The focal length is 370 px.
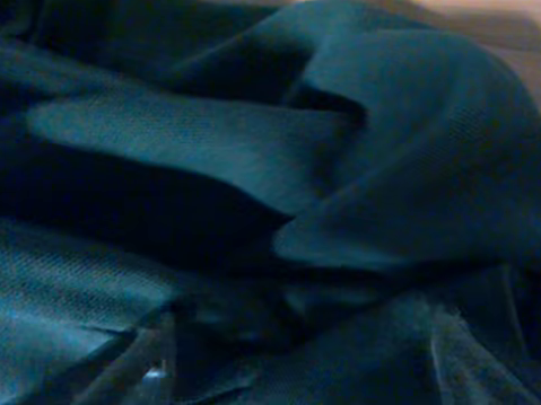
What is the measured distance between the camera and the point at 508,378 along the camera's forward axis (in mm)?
57

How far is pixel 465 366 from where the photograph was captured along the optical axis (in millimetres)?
71

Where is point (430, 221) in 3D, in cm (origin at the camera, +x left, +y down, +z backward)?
(-4.7, 0.6, -10.4)

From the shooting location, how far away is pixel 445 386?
0.082m

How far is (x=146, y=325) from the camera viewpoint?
3.21 inches

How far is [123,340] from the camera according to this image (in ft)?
0.247

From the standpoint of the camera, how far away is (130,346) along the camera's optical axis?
73 mm

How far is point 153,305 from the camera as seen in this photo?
3.96 inches

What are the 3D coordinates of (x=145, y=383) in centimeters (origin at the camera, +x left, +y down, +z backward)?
(2.5, 3.7, -7.7)

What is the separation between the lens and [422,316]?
99 mm

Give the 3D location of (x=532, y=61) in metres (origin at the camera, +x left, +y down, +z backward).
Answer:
(-0.080, -0.043, -0.105)

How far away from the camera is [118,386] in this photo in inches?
2.59
